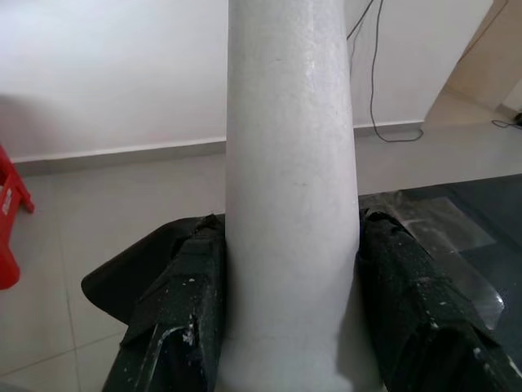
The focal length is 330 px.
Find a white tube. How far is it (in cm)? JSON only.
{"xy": [292, 212], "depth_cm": 7.4}
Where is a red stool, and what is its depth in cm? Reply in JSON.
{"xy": [15, 193], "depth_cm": 97.6}
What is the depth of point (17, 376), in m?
0.744
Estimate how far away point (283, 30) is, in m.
0.078
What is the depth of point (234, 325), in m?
0.078
